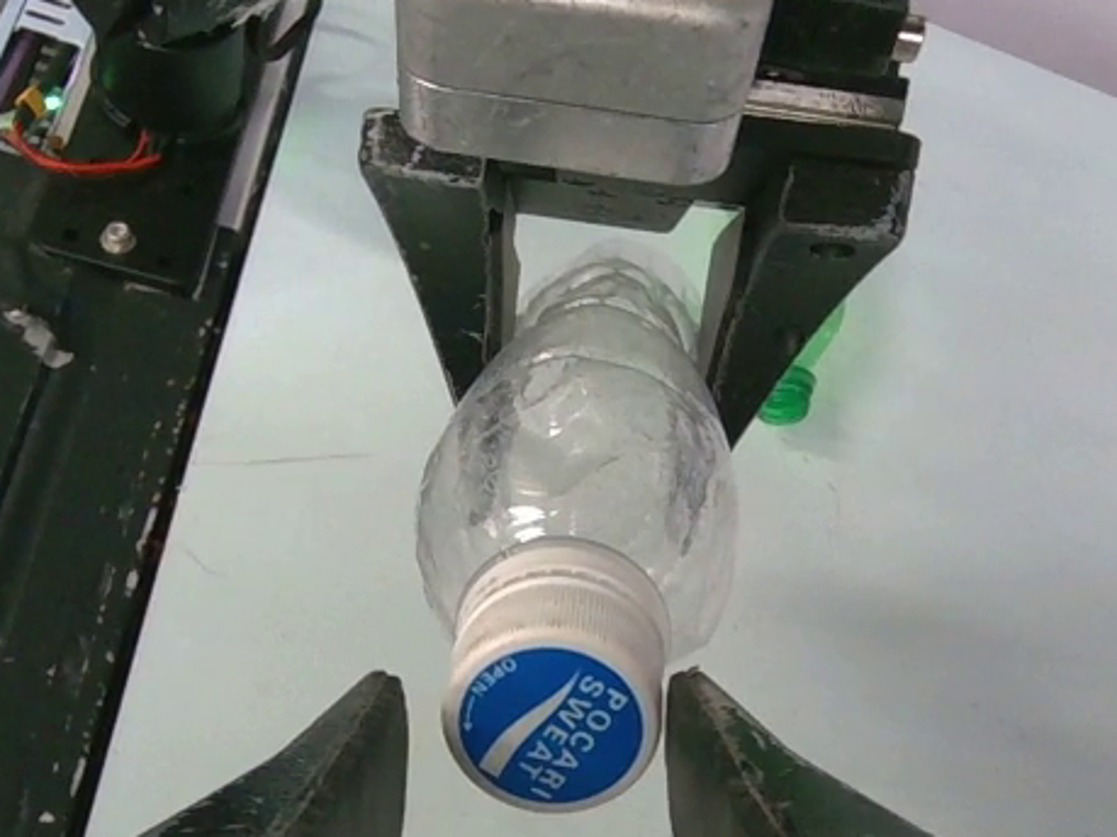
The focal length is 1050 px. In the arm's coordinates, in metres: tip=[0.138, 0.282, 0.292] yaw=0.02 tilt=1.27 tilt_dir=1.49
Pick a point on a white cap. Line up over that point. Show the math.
White cap: at (553, 694)
Going straight down, the gripper lands at: (531, 694)
Gap right in the picture: about -0.002 m
Gap up in the picture: about -0.004 m
Picture right, in the arm's axes = (cos(yaw), sin(yaw)) = (cos(0.02), sin(0.02)) = (1.000, 0.020)
Picture up, in the arm's axes = (-sin(yaw), cos(yaw)) = (-0.020, 1.000)
Move = gap right * picture right + gap up * picture up = -0.002 * (1.000, 0.020) + (-0.004) * (-0.020, 1.000) = (-0.002, -0.004) m
Target = tip + move = (0.138, 0.282) + (-0.002, -0.004) = (0.136, 0.278) m
Length of the move = sqrt((-0.002)^2 + (-0.004)^2) = 0.004 m
Lined up before the move (within 0.02 m)? 0.004 < 0.02, so yes
